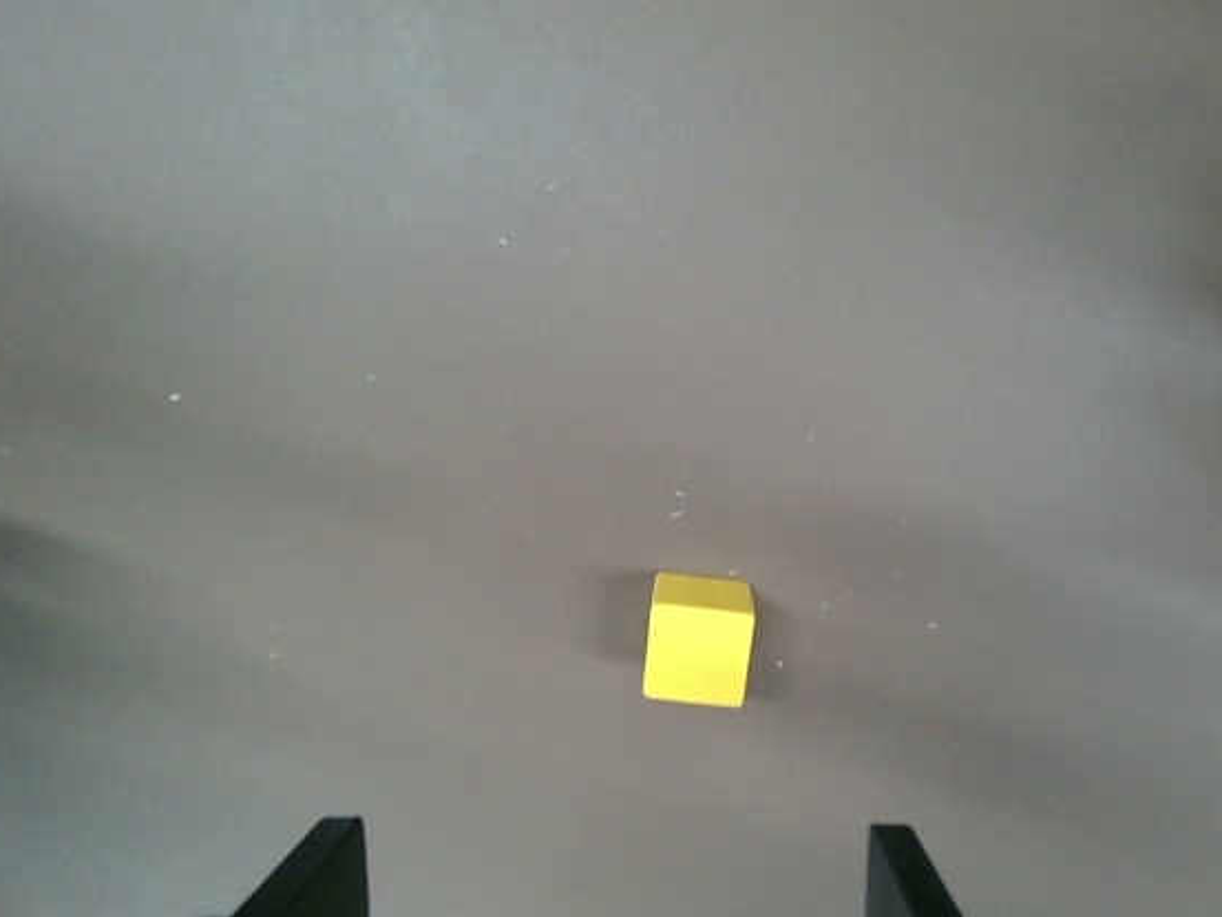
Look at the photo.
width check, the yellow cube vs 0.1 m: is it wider No.
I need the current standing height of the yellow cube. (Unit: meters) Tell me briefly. The yellow cube stands 0.052 m high.
